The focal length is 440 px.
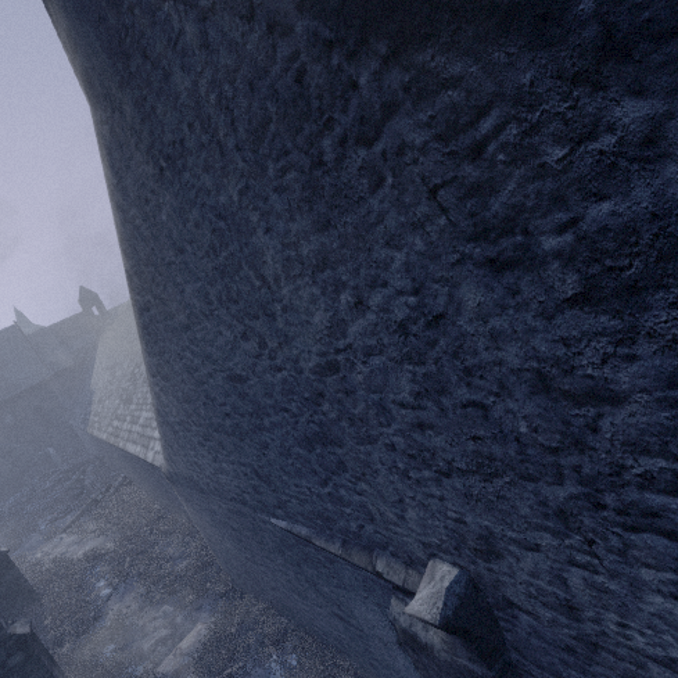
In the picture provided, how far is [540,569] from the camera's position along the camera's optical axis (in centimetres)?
277

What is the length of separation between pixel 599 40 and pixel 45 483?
3919cm

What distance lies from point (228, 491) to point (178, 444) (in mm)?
1422

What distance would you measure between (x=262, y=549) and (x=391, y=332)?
6056mm

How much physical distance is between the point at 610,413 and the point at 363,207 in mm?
1466

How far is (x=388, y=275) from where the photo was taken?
2462mm

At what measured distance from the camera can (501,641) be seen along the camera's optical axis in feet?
11.6

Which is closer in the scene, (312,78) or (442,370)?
(312,78)

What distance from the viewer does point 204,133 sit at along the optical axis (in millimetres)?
3142

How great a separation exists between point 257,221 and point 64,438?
45306 millimetres

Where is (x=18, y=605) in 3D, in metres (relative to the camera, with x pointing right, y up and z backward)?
(-9.88, -8.18, -13.32)

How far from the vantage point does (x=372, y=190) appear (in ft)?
7.36

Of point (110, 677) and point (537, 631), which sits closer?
point (537, 631)

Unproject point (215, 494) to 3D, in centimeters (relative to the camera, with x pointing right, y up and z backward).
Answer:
(-218, -270, -774)

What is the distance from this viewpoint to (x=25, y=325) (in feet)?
216

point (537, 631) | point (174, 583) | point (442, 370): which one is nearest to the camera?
point (442, 370)

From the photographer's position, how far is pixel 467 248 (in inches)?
79.0

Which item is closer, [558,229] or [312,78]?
[558,229]

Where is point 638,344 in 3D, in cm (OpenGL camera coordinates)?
(108, -2, -169)

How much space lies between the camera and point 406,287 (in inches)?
94.8

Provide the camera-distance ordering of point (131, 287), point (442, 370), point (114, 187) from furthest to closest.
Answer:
point (131, 287) > point (114, 187) > point (442, 370)

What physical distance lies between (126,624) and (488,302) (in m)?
12.7

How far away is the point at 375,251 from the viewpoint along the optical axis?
245 cm
